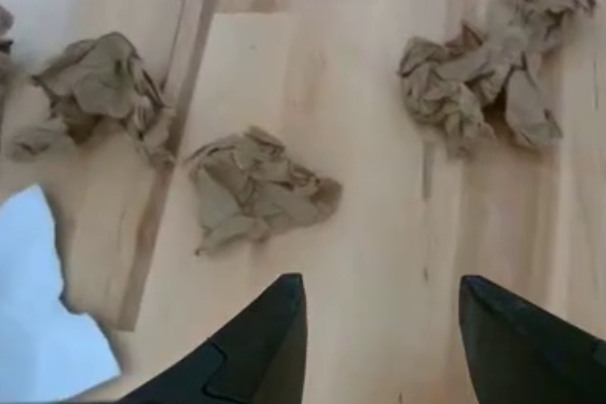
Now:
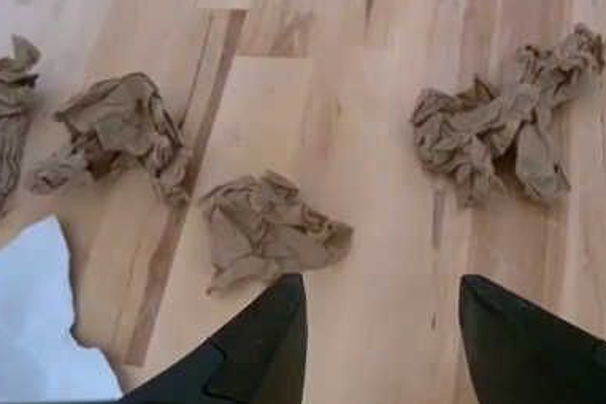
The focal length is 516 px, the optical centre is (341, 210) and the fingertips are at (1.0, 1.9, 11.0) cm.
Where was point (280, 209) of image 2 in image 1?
[265, 166]
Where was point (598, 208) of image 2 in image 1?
[590, 152]
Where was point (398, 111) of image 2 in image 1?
[385, 62]
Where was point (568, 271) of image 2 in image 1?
[561, 219]
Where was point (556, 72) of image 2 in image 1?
[546, 15]
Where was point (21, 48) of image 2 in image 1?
out of view
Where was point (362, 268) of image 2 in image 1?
[352, 224]
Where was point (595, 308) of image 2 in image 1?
[588, 254]
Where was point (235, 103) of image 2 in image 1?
[217, 62]
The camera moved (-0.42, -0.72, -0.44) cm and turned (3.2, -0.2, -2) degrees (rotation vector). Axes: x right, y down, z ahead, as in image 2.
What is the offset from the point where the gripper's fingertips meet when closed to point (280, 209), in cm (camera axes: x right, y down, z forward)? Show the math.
In image 1: (265, 166)
Lens distortion: small
Corrected for the turn = (265, 166) rotated by (-3.2, 0.2, 2) degrees = (268, 192)
Parallax in y = 192 - 209 = -17 px
Pixels from centre = 192 - 210 = -18 px
Depth = (focal length * move down - pixels from centre * move ahead) / parallax = (516 * (-0.72) - (-18) * (-0.44)) / (-17) = (-371.52 - 7.92) / (-17) = -379.44 / (-17) = 22.3 cm
Right of the camera = (x - centre x) * depth / focal length = (280 - 341) * 22.3 / 516 = -2.6 cm
Down from the camera = (y - centre y) * depth / focal length = (209 - 210) * 22.3 / 516 = 0.0 cm
From the fingertips = (right, down, depth) - fingertips = (-2.6, 0.0, 22.3) - (1.0, 1.9, 11.0) = (-3.6, -1.9, 11.3) cm
Would the fingertips close on that exact spot? no
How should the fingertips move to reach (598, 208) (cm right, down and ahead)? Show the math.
In image 1: (590, 152)
Lens distortion: small
Corrected for the turn = (590, 152) rotated by (-3.2, 0.2, 2) degrees = (593, 190)
Parallax in y = 190 - 208 = -18 px
Pixels from centre = 190 - 210 = -20 px
Depth = (focal length * move down - pixels from centre * move ahead) / parallax = (516 * (-0.72) - (-20) * (-0.44)) / (-18) = (-371.52 - 8.8) / (-18) = -380.32 / (-18) = 21.1 cm
Right of the camera = (x - centre x) * depth / focal length = (598 - 341) * 21.1 / 516 = 10.5 cm
Down from the camera = (y - centre y) * depth / focal length = (208 - 210) * 21.1 / 516 = -0.1 cm
From the fingertips = (right, down, depth) - fingertips = (10.5, -0.1, 21.1) - (1.0, 1.9, 11.0) = (9.5, -2.0, 10.1) cm
Would the fingertips close on that exact spot? no
